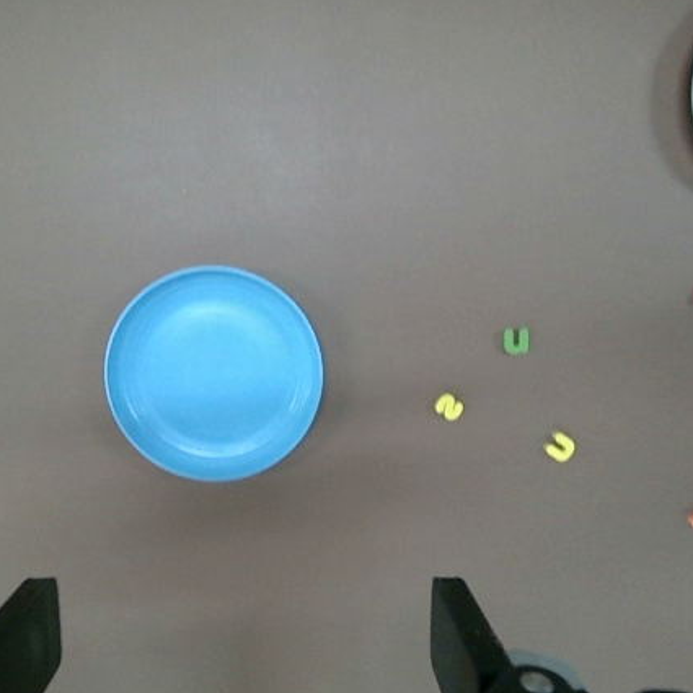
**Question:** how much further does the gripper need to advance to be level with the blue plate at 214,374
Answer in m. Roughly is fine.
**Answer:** 0.43 metres.

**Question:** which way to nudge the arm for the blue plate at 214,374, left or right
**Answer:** Left.

